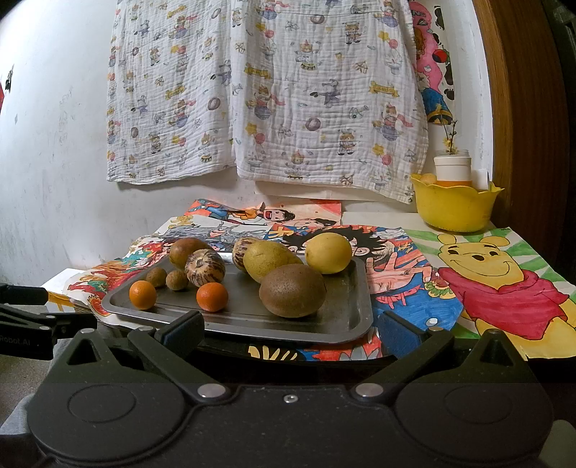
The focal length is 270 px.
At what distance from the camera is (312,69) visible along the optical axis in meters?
0.54

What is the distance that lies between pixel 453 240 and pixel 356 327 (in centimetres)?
34.7

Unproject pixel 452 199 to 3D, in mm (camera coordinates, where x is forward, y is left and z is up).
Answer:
(427, -296, 89)

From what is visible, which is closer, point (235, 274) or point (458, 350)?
point (458, 350)

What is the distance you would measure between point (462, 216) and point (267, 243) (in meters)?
0.37

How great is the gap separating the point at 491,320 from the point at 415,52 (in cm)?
61.5

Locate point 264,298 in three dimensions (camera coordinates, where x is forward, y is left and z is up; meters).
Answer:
(0.256, 0.026, -0.049)

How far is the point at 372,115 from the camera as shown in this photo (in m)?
0.55

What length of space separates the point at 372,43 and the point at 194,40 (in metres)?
0.49

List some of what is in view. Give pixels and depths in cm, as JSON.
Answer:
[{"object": "brown fruit", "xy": [292, 290], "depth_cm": 24.0}, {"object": "metal tray", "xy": [355, 317], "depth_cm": 24.7}, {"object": "yellow bowl", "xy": [454, 208], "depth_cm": 43.3}, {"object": "yellow lemon", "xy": [328, 253], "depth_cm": 33.1}]

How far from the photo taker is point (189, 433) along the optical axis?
4.1 cm

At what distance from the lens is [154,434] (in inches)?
1.52

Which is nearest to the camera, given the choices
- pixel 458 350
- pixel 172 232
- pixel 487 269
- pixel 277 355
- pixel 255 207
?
pixel 458 350

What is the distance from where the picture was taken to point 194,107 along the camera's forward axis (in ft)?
2.09

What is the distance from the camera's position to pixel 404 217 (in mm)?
600

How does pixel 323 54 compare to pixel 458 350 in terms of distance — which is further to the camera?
pixel 323 54

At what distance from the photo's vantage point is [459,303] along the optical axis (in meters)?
0.20

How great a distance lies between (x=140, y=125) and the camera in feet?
2.24
